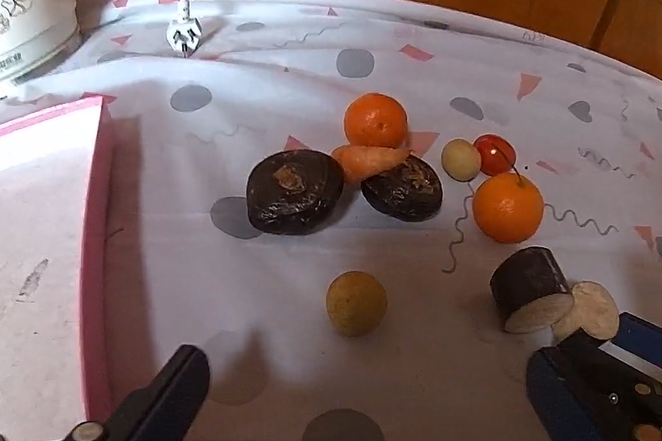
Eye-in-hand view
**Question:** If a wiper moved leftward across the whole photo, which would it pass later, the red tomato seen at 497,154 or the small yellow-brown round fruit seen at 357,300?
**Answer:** the small yellow-brown round fruit

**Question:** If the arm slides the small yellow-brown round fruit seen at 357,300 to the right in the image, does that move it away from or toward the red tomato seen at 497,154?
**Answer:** toward

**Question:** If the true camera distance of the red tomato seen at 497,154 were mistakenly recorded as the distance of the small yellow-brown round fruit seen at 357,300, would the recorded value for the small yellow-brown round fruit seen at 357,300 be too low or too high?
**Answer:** too high

